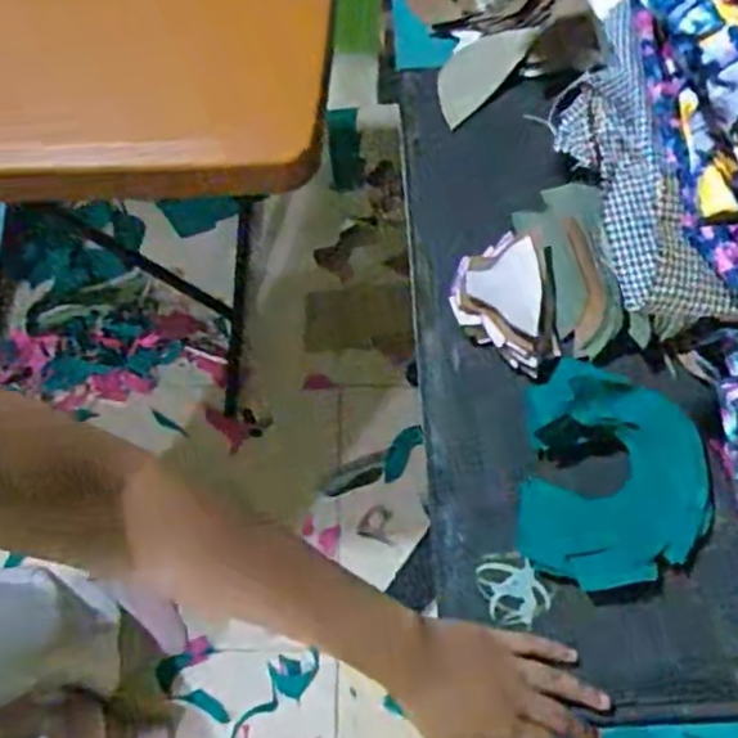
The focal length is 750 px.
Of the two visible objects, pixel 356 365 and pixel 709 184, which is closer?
pixel 709 184

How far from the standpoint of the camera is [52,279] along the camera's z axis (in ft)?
4.261

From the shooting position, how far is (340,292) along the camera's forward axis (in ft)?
4.374

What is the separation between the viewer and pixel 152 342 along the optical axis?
49.35 inches

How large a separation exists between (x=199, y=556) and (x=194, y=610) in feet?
0.258

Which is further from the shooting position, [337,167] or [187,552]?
[337,167]

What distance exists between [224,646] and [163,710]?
0.391 feet

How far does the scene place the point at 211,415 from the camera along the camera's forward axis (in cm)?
123.3

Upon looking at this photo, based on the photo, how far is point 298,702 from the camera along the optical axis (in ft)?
3.579

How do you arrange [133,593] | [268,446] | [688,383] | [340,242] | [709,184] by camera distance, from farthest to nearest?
1. [340,242]
2. [268,446]
3. [133,593]
4. [688,383]
5. [709,184]

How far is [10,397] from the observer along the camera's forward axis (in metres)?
1.188

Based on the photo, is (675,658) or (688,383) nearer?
(675,658)

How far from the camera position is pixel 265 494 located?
3.873 feet

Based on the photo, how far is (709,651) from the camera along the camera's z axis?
1.692 ft

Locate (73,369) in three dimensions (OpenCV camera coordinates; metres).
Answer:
(-0.480, 0.001, 1.226)

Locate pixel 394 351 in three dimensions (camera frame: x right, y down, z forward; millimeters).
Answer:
(43, -30, 1281)

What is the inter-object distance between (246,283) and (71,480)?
17.54 inches

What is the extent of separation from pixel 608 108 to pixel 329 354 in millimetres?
970

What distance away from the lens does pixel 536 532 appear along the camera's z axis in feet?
1.747

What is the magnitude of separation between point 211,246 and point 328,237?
0.694ft

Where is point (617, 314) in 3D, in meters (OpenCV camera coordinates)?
(0.191, -0.042, 0.578)

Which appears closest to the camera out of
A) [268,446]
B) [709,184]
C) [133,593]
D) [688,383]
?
[709,184]

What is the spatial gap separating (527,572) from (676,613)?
107 millimetres
